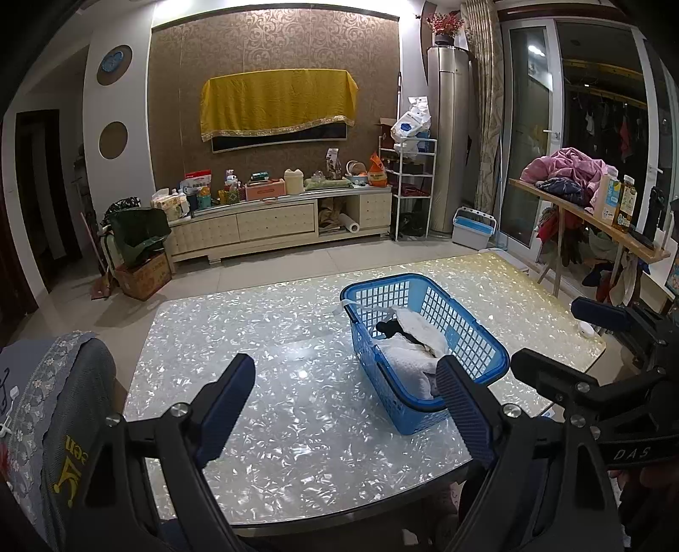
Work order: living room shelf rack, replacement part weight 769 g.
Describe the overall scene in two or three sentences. This is a cluttered living room with a shiny-topped table in the foreground holding a plastic basket with clothes in it. Against the far wall is a long, low cabinet covered with bottles, bags and other household items, beneath a covered screen. Glass doors stand on the right, and black gripper parts are visible near the camera.
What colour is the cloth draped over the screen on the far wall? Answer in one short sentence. The cloth is golden yellow.
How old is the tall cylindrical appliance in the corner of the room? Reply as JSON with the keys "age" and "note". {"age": null, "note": "The photo can't show how old the appliance is."}
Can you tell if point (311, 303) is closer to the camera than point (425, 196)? yes
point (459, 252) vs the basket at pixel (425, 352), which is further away point (459, 252)
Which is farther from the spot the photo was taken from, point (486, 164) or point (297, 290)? point (486, 164)
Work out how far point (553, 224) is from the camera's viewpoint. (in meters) approx. 0.803 m
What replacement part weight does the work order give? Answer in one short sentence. The work order gives a replacement part weight of 769 g.
